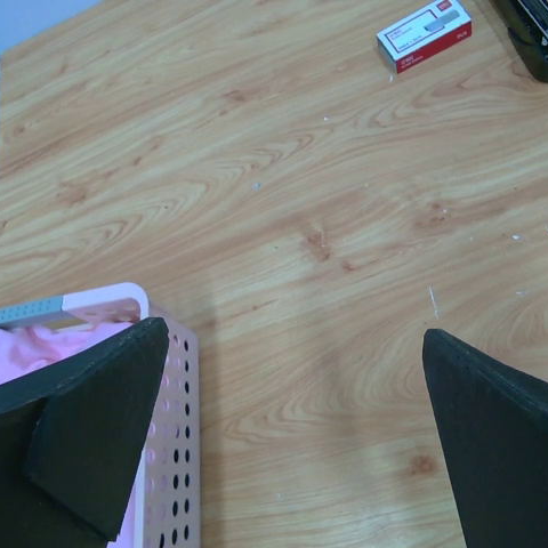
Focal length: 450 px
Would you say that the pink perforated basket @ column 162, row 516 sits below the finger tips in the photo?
yes
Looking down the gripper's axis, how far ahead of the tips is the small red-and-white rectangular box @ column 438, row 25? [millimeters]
313 millimeters
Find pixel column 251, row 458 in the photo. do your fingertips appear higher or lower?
higher
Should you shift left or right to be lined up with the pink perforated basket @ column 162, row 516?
left
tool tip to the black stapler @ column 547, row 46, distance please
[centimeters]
30.7 centimeters
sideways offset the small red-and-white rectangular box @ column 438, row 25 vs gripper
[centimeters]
11.2 centimeters right
